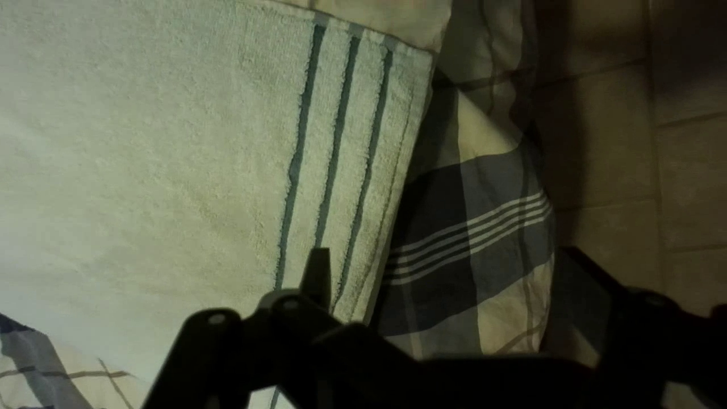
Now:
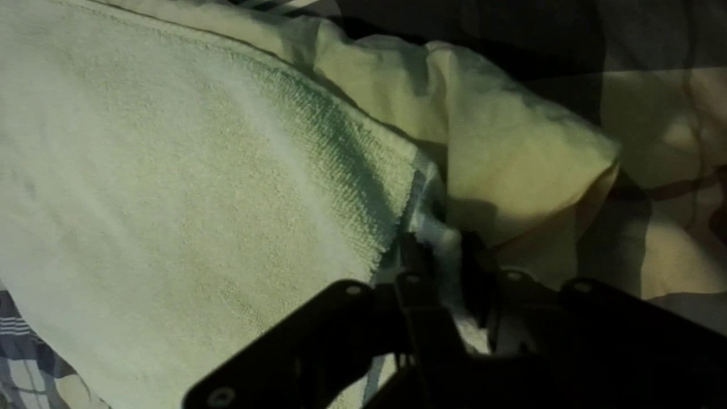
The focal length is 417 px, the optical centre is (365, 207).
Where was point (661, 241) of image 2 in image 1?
[468, 119]
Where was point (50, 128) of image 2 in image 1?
out of view
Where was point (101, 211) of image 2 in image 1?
[12, 134]
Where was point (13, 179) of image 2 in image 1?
out of view
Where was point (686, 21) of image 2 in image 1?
out of view
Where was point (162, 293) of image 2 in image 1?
[93, 196]
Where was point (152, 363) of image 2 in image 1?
[90, 261]
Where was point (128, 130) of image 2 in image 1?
[34, 53]
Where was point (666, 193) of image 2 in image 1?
[471, 87]
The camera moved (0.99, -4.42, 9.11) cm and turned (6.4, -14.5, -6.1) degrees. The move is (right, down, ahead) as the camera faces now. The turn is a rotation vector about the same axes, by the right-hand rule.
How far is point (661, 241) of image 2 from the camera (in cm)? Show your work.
Same point in image 1: (468, 119)
Lens distortion: small
Corrected for the turn = (468, 119) rotated by (-6.4, 14.5, 6.1) degrees = (595, 179)
Disparity in x = 595 - 661 = -66 px
Pixels from centre = 595 - 365 = 230 px
Depth = (focal length * move right - pixels from centre * move ahead) / disparity = (417 * 0.99 - 230 * 9.11) / (-66) = (412.83 - 2095.3) / (-66) = -1682.47 / (-66) = 25.5 cm
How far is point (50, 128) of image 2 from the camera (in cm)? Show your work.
Same point in image 1: out of view, so can't triangulate
Depth by eye: about 32.6 cm
